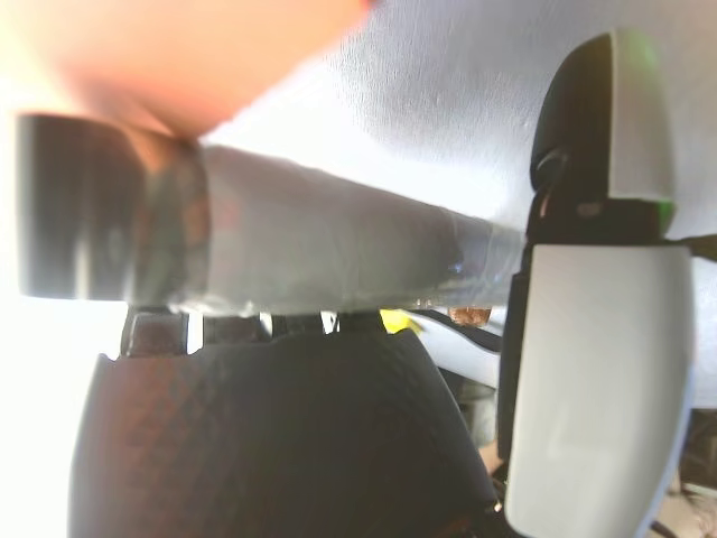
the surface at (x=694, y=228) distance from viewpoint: 157 millimeters
